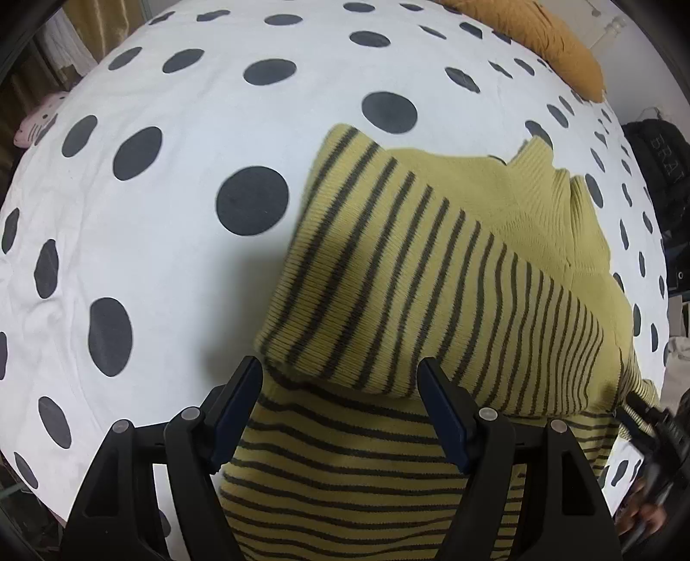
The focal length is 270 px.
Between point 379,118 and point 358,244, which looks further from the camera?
point 379,118

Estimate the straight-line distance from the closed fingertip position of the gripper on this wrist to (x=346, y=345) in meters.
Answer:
0.037

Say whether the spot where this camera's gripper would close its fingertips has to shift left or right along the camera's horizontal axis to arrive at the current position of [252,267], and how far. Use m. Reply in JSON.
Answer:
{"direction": "left", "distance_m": 0.068}

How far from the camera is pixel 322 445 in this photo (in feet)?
0.562

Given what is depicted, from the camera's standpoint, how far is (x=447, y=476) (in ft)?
0.593

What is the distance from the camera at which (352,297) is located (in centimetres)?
17.3

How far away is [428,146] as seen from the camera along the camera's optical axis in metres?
0.246

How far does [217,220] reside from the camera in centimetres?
20.2

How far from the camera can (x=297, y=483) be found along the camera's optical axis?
15.8 cm

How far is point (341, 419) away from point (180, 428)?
137 mm

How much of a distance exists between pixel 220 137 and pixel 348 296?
204 millimetres

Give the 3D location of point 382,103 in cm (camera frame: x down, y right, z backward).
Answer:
(-21.4, 4.9, -25.3)

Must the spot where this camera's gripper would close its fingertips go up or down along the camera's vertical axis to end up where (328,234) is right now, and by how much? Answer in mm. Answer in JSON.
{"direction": "up", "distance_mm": 71}

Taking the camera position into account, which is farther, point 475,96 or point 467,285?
point 475,96

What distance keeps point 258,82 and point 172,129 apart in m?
0.116

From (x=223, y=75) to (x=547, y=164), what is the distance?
438mm

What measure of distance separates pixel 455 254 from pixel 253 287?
0.536 ft

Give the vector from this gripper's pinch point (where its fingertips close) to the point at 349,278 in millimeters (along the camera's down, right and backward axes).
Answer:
(-41, 7, -45)

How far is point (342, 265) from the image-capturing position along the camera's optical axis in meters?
0.176

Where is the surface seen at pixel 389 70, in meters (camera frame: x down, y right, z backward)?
(-0.297, 0.067, -0.270)

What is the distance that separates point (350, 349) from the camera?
0.167 meters

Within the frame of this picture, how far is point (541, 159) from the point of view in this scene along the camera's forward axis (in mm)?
246

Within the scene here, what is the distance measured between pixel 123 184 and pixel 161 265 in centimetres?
11.7

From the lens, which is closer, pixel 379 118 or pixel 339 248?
pixel 339 248

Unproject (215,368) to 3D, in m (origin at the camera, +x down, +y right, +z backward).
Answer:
(0.063, -0.097, -0.185)
